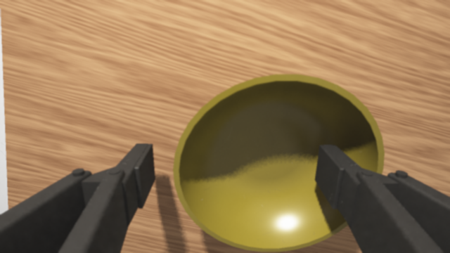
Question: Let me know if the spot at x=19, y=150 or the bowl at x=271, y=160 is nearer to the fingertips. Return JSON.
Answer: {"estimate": "bowl"}

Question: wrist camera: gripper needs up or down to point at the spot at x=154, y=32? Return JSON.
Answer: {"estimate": "up"}

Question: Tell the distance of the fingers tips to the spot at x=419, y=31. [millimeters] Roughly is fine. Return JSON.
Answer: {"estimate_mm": 119}

